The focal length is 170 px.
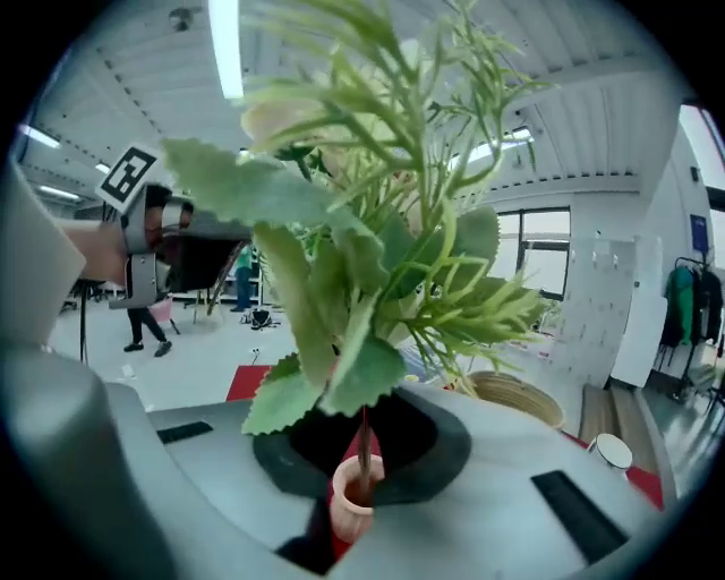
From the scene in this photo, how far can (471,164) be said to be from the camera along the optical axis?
2.025 m

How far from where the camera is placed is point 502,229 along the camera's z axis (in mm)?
2747

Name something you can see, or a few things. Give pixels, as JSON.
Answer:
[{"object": "vase", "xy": [354, 502]}]
